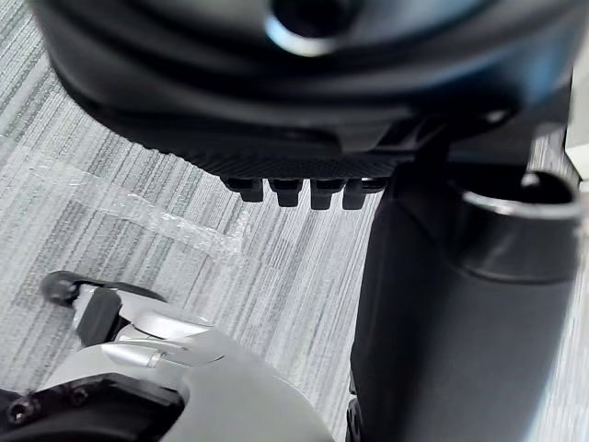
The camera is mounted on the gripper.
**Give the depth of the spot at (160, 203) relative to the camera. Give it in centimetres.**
53.6

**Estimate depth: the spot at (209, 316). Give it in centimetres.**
57.7

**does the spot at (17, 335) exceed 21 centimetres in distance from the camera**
yep

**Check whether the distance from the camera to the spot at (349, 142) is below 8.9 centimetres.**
yep

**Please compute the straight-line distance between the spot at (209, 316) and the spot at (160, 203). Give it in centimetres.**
24.9

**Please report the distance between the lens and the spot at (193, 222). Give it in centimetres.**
56.2

